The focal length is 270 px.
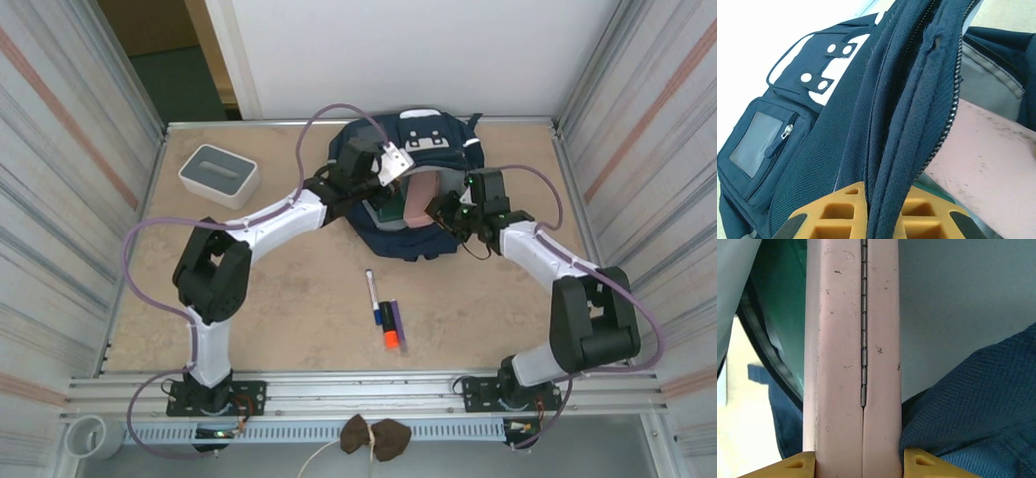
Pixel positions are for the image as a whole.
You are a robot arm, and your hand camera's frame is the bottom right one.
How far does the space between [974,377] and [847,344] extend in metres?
0.043

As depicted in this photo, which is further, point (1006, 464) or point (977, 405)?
point (1006, 464)

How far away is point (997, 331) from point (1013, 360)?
81mm

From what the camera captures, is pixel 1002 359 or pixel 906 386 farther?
pixel 906 386

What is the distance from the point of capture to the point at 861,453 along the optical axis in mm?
81

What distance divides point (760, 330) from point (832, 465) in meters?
0.163

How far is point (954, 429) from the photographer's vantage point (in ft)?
0.283

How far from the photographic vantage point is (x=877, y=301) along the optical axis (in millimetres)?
93

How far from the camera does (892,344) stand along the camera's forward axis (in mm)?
92

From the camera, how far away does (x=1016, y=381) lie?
8.7 centimetres

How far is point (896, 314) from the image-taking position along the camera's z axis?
9.4 centimetres

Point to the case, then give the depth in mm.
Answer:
[853, 376], 87 mm

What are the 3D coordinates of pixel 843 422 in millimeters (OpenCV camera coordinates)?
(-10, 20, 82)

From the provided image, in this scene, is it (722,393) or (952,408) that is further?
(722,393)

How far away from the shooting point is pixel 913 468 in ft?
0.253

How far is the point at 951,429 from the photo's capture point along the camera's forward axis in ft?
0.282

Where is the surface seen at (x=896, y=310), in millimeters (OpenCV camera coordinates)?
(7, -17, 94)
